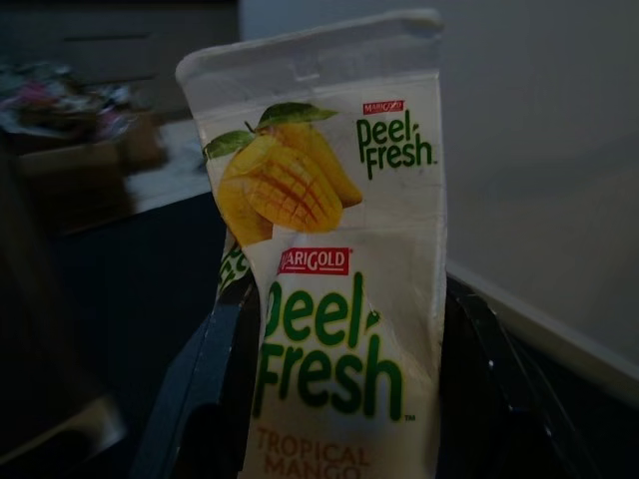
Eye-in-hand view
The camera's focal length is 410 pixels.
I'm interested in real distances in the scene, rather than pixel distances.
Input: need distance the spot at pixel (422, 243) to the spot at pixel (269, 145)
Output: 4 cm.
Input: Need depth of the spot at pixel (269, 145) from the camera.
Output: 10 cm.
Input: So how far away from us is the spot at pixel (330, 278) in this picture?
Output: 9 cm.
Input: How far does the spot at pixel (422, 243) lie from the point of view of this shot?
Output: 9 cm.
Input: Check whether the distance from the camera to the spot at pixel (489, 320) is below 20 cm. Yes or no?
Output: Yes.
Input: What's the distance from my viewpoint to the spot at pixel (410, 416)?
Output: 8 cm.
Input: I need to know if the spot at pixel (408, 45) is closer than 18 cm to the camera. Yes or no?
Output: Yes.
Input: What is the depth value of the spot at pixel (263, 389)?
Output: 9 cm.
